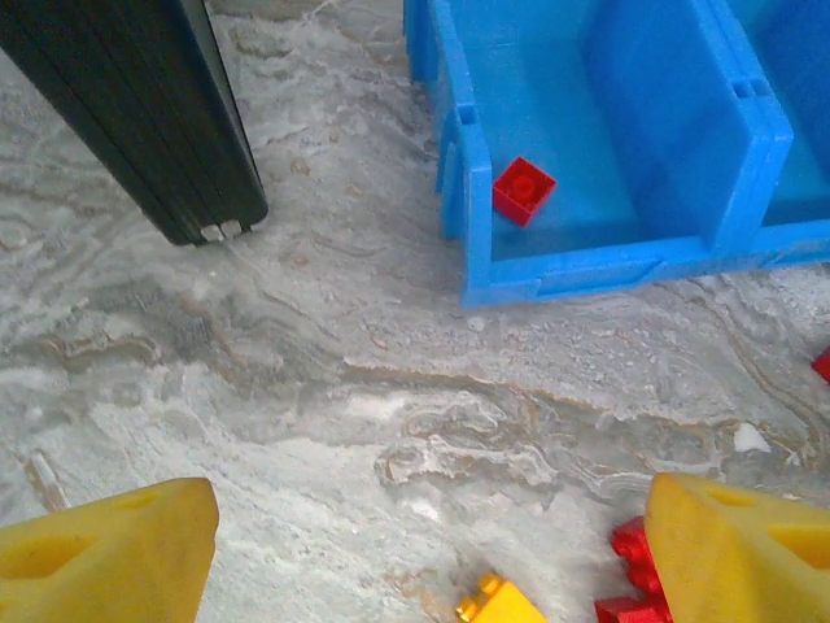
Query: Pushing the black case seen at (131, 70) rightward: does that bring it nearer the image centre?
Result: yes
Query: Sweeping sideways from the photo's centre, which direction gets you to the black case seen at (131, 70) before you hit the edge, right or left?
Result: left
Query: From the camera's view, to which side is the red lego seen at (523, 187) displaced from the gripper, right or left?
Result: right
Query: Should an alarm that triggers when the red lego seen at (523, 187) is right of the gripper in the camera view stay silent?
Result: no
